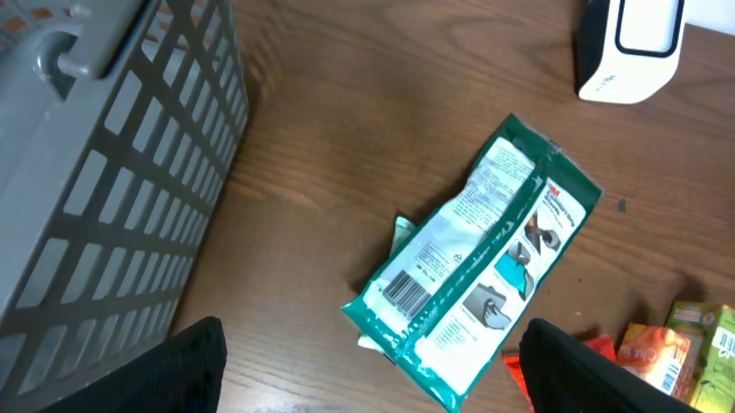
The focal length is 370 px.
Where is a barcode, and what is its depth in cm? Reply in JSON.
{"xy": [404, 293], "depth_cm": 33.8}
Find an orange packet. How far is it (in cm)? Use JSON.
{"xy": [655, 348], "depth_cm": 35.2}
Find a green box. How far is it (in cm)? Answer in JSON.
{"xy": [701, 320], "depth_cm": 37.0}
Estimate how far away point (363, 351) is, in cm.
36.8
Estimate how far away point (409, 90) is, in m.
0.43
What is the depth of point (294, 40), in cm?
42.5
